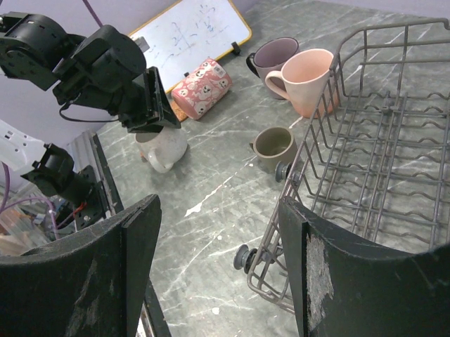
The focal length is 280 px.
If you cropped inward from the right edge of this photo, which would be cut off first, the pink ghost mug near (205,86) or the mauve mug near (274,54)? the mauve mug
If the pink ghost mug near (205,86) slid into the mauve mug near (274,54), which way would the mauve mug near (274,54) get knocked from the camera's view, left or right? right
